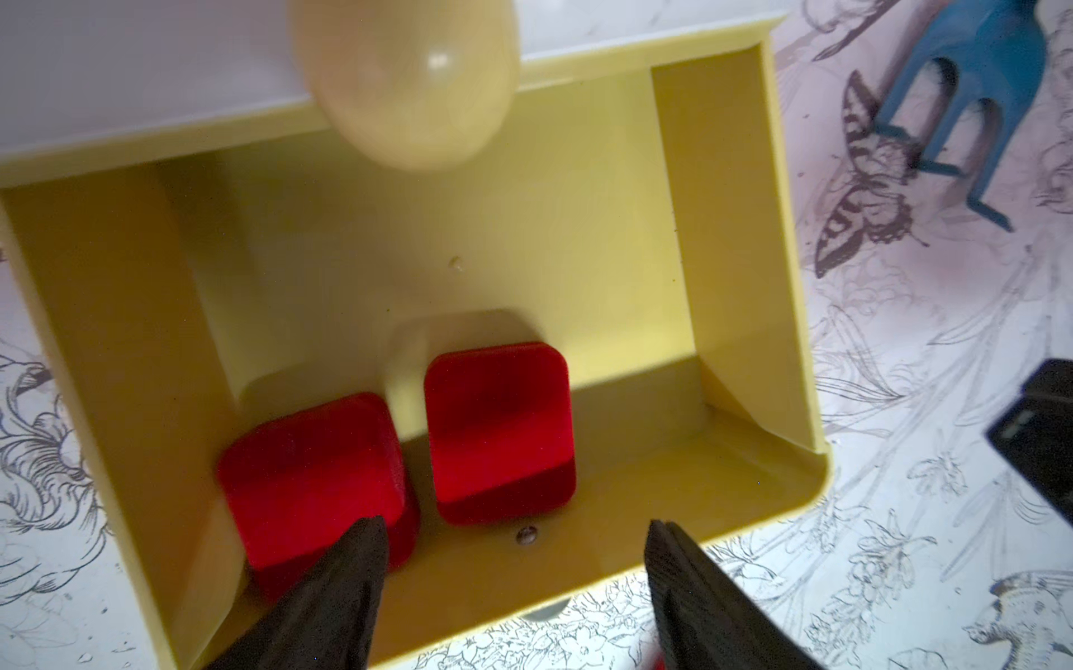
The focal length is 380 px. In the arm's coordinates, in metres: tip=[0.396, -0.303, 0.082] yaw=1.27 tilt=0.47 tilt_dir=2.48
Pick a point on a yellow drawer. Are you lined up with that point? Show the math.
Yellow drawer: at (247, 282)
Spot straight below the gripper: (500, 475)
Offset right in the image ≈ -0.090 m
Offset up in the image ≈ 0.064 m
Image right, in the arm's axes = (cos(yaw), sin(yaw)) = (cos(1.27), sin(1.27)) = (0.296, 0.955)
Image up, in the arm's axes = (-sin(yaw), cos(yaw)) = (-0.955, 0.296)
Move = offset right · image right + offset up · image up = -0.090 · (0.296, 0.955) + 0.064 · (-0.955, 0.296) = (-0.088, -0.067) m
Target = tip + move = (0.396, -0.303) + (-0.088, -0.067) = (0.308, -0.370) m
Length of the move = √((-0.088)² + (-0.067)²) = 0.111 m
Lined up (within 0.02 m)? 0.111 ≥ 0.02, so no
